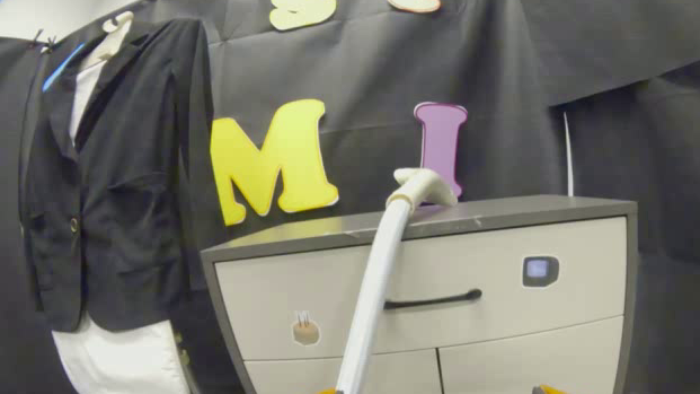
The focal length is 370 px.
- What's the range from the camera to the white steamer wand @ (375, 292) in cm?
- approx. 32.3 centimetres
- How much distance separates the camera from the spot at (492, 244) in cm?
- approx. 36.8 centimetres
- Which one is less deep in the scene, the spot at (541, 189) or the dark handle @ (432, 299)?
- the dark handle @ (432, 299)
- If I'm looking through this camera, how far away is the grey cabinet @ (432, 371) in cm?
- approx. 37.1 centimetres
